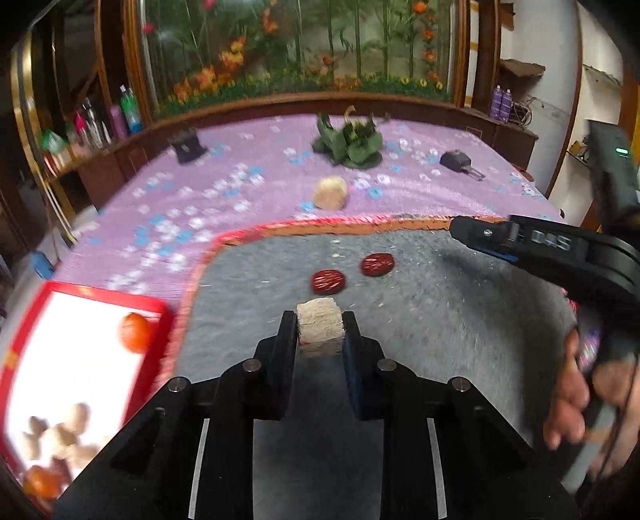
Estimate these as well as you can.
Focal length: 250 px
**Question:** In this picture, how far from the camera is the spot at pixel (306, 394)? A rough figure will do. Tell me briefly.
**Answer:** About 14 centimeters.

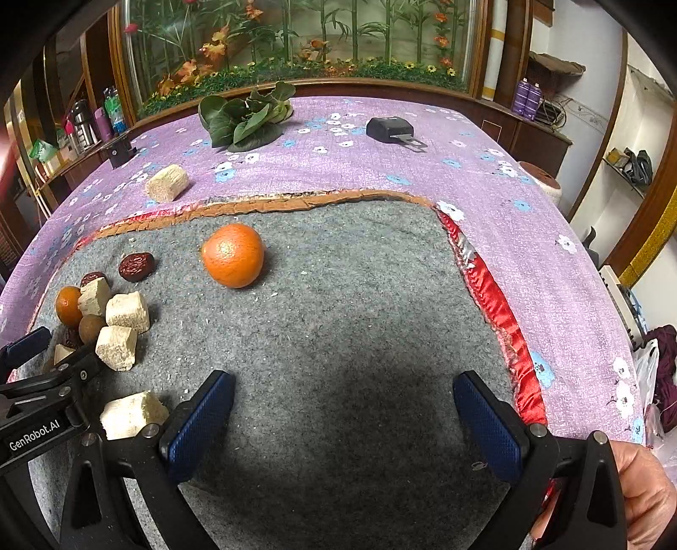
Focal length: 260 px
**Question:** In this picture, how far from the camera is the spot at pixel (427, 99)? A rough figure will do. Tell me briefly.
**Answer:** About 90 centimeters.

